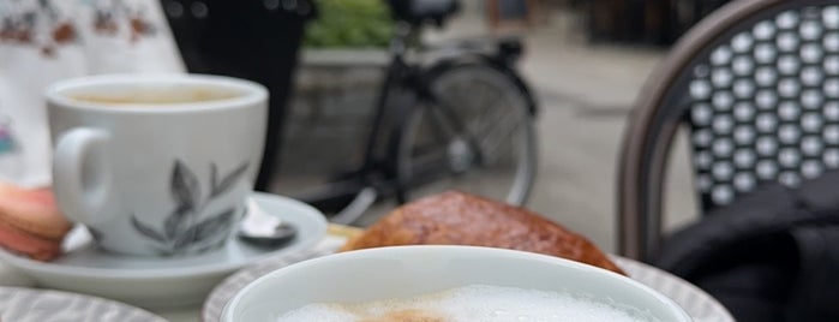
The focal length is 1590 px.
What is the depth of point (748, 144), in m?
0.944
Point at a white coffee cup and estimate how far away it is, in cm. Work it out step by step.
Position in the image: (156, 156)
Endpoints: (53, 159), (262, 151)
Size in the image = √((262 - 53)² + (159 - 151)²) = 209 px
Real size ≈ 8.7 cm
Distance = focal length · real size / size in the image = 1590 · 8.7 / 209 = 66.2 cm
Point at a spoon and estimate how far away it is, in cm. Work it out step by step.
Position in the image: (264, 228)
Endpoints: (241, 221), (293, 238)
Size in the image = √((293 - 241)² + (238 - 221)²) = 55 px
Real size ≈ 2.4 cm
Distance = focal length · real size / size in the image = 1590 · 2.4 / 55 = 69.4 cm
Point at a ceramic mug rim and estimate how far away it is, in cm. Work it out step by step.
Position in the image: (129, 81)
Endpoints: (47, 93), (265, 93)
Size in the image = 265 - 47 = 218 px
Real size ≈ 9.7 cm
Distance = focal length · real size / size in the image = 1590 · 9.7 / 218 = 70.7 cm
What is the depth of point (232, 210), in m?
0.686
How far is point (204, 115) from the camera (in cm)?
65.4
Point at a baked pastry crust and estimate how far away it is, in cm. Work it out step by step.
Position in the image: (478, 230)
Endpoints: (351, 239), (622, 270)
Size in the image = √((622 - 351)² + (270 - 239)²) = 273 px
Real size ≈ 10.6 cm
Distance = focal length · real size / size in the image = 1590 · 10.6 / 273 = 61.7 cm
